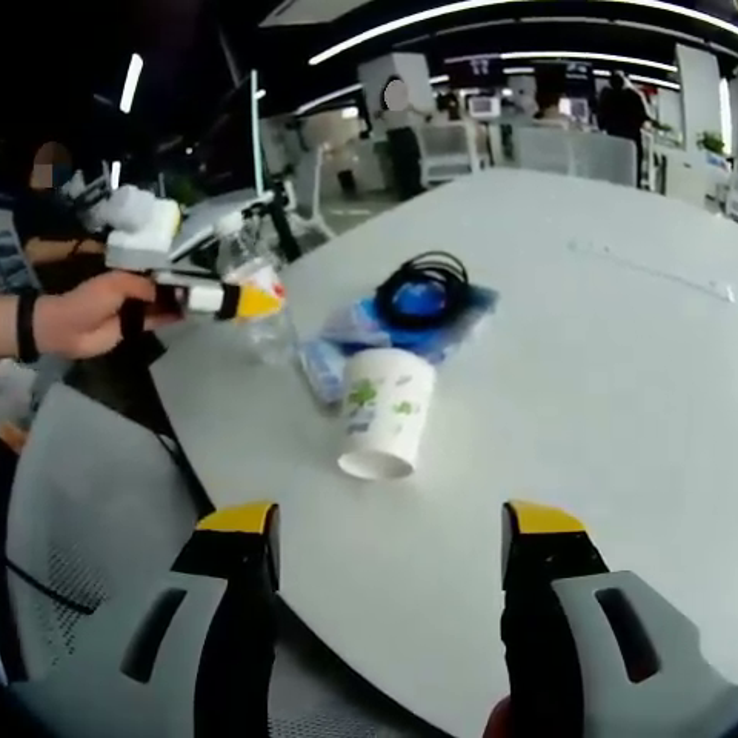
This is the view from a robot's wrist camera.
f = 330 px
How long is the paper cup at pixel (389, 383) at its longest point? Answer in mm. Around 95 mm
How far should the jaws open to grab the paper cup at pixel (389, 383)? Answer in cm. Around 5.8 cm
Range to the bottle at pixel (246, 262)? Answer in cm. Around 30.0 cm
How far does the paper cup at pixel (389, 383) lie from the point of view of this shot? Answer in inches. Around 8.9 in
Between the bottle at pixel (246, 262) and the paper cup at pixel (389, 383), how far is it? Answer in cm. Around 19.7 cm
